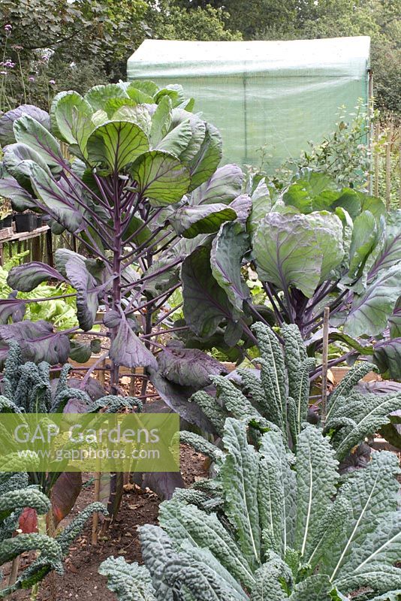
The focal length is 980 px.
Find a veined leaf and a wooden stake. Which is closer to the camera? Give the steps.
Veined leaf: at (241, 490), depth: about 204.4 cm
Wooden stake: at (324, 365), depth: about 231.8 cm
Compare the depths: 204.4 < 231.8
Closer to the camera: veined leaf
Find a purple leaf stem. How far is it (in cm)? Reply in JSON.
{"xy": [155, 298], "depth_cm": 278.3}
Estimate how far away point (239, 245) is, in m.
2.580
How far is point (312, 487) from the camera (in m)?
2.081
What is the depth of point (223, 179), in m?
2.807
